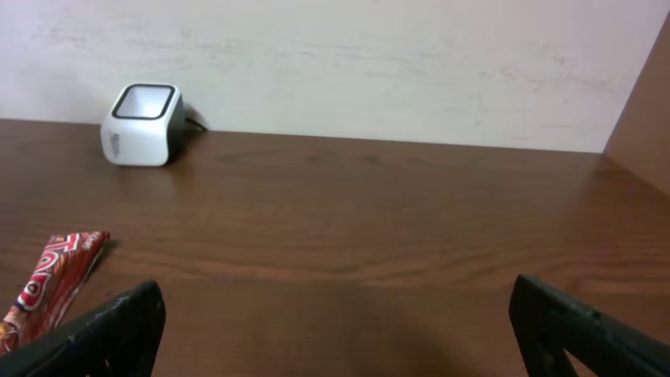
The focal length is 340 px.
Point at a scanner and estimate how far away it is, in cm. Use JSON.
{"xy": [141, 125], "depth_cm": 44.8}
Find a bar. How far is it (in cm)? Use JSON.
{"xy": [47, 283], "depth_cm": 25.6}
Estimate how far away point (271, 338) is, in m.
0.261
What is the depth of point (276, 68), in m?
0.544
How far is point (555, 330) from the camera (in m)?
0.077
